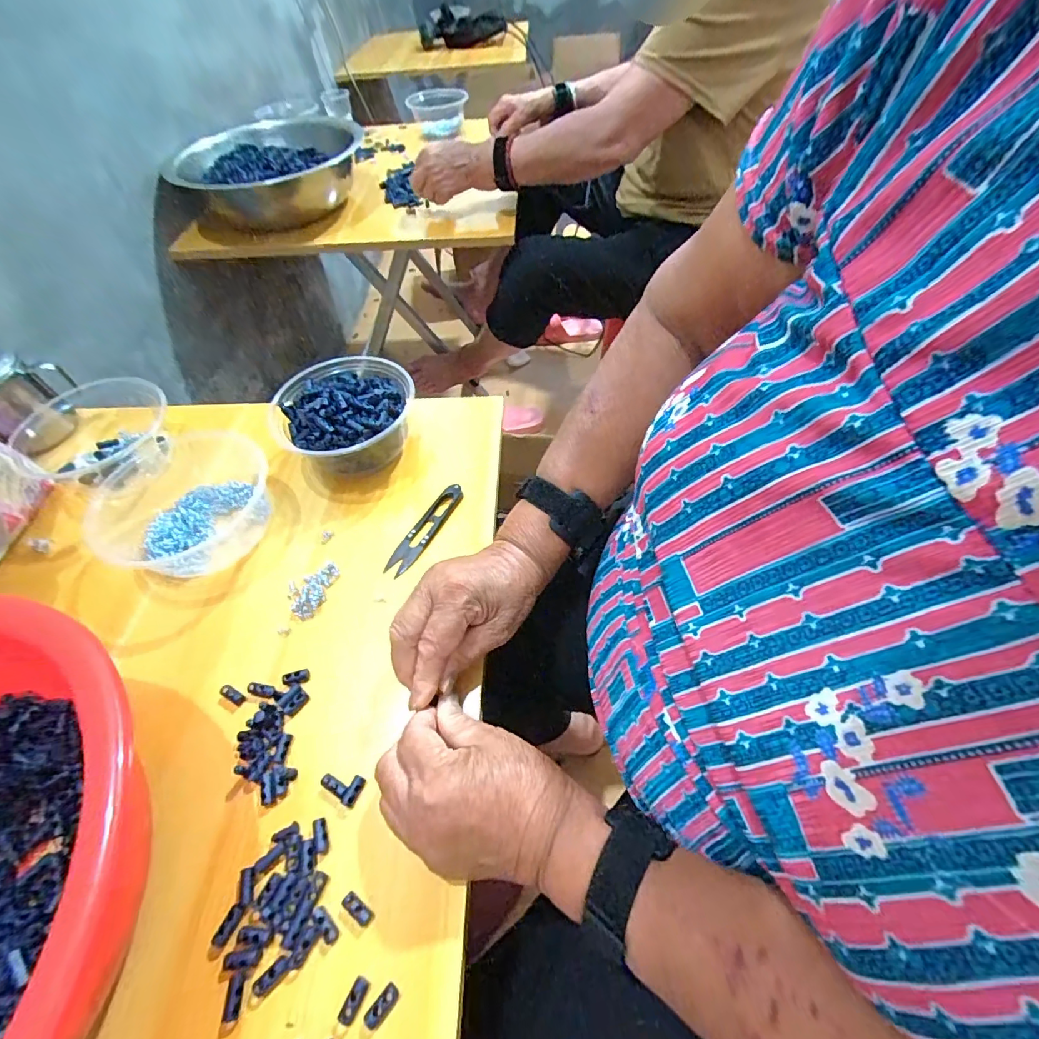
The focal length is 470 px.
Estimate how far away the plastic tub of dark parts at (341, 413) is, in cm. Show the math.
Endpoints: (273, 397), (414, 397)
Physical size ≈ 13.9 cm
Apparent size = 414 − 273 = 141 px
Distance = focal length × physical size / apparent size = 470 × 13.9 / 141 = 46.3 cm
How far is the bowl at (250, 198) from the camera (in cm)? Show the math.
Endpoints: (162, 176), (354, 157)
Physical size ≈ 33.3 cm
Apparent size = √((354 − 162)² + (176 − 157)²) = 193 px
Distance = focal length × physical size / apparent size = 470 × 33.3 / 193 = 81.1 cm
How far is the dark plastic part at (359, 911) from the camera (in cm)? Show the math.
Endpoints: (344, 896), (370, 923)
Physical size ≈ 2.2 cm
Apparent size = √((370 − 344)² + (923 − 896)²) = 37 px
Distance = focal length × physical size / apparent size = 470 × 2.2 / 37 = 27.9 cm
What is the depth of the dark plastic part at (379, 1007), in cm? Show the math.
Endpoints: (397, 988), (365, 1028)
Physical size ≈ 2.8 cm
Apparent size = √((397 − 365)² + (1028 − 988)²) = 51 px
Distance = focal length × physical size / apparent size = 470 × 2.8 / 51 = 25.8 cm
